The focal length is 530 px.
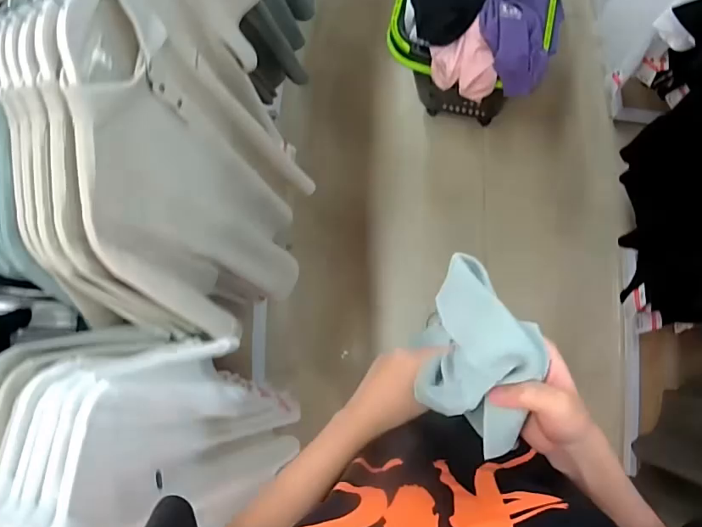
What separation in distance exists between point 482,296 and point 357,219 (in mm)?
1263

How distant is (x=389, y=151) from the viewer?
160.9 centimetres

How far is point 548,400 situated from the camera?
0.302 metres

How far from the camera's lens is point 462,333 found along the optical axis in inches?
12.40

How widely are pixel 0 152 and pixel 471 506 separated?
56.0cm

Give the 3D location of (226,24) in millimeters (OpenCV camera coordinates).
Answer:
(-202, -375, 751)

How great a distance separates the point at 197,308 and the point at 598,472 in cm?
48.1

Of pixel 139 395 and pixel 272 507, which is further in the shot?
pixel 139 395

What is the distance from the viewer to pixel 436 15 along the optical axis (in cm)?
108.1

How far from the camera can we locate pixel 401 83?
1634 mm

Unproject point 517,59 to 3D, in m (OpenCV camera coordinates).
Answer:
(0.356, -0.458, 1.063)

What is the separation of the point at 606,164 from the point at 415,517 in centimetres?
144.6

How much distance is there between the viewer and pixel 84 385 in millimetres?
471

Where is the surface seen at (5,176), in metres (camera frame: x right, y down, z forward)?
(-0.372, -0.100, 0.469)

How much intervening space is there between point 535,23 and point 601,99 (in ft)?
1.761

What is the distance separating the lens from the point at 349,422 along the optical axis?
47.5 centimetres

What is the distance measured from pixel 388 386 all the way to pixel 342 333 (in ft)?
3.546

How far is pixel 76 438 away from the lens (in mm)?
432

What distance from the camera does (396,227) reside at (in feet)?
5.164
